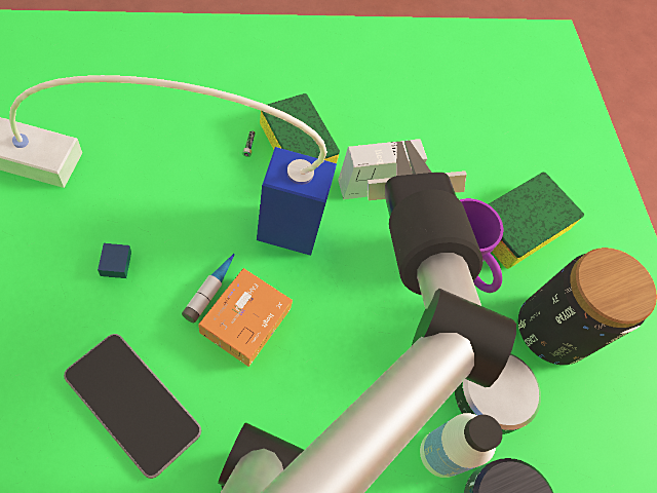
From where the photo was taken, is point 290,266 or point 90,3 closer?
point 290,266

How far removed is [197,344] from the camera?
670 mm

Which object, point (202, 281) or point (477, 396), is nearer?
point (477, 396)

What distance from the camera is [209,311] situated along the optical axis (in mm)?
658

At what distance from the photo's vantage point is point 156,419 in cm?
61.9

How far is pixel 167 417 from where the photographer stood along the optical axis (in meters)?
0.622

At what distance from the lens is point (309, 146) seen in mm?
771

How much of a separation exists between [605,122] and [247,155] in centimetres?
51.5

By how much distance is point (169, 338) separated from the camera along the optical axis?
0.668 m

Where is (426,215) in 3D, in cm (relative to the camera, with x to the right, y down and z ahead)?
(8.0, -2.6, 51.4)

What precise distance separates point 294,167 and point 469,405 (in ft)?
1.005

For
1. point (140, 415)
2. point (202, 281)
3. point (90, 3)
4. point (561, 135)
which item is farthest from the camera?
point (90, 3)

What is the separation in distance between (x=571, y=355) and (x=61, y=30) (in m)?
0.776

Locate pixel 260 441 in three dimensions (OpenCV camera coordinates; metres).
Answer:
(-0.055, 0.158, 0.500)

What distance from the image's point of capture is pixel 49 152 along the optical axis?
712mm

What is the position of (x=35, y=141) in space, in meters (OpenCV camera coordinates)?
(-0.348, -0.125, 0.716)

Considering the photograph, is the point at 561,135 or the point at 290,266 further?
the point at 561,135

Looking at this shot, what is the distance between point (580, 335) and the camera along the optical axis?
64.5 cm

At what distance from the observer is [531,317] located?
70.3cm

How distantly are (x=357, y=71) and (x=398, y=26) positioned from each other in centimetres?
11.7

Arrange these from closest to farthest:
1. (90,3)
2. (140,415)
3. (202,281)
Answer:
(140,415), (202,281), (90,3)

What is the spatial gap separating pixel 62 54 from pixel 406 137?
0.480 metres

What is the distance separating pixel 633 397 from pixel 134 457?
1.801 feet
